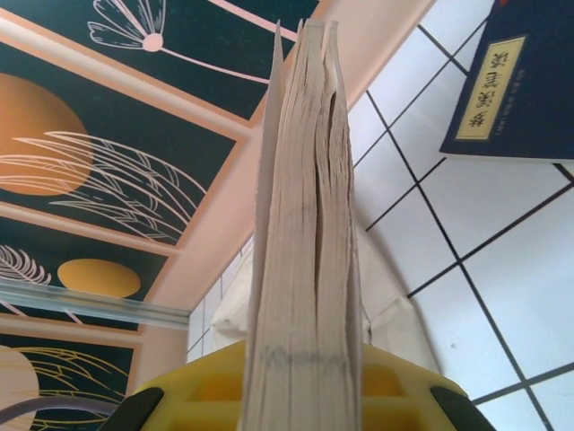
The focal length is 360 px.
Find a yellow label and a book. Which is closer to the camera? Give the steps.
Yellow label: pixel (500, 58), depth ~ 30.9 cm
Book: pixel (290, 244), depth ~ 6.7 cm
Compare the depths: 6.7 < 30.9
Closer: book
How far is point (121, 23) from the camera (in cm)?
44.4
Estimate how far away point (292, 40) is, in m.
0.477
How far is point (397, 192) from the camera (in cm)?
38.9
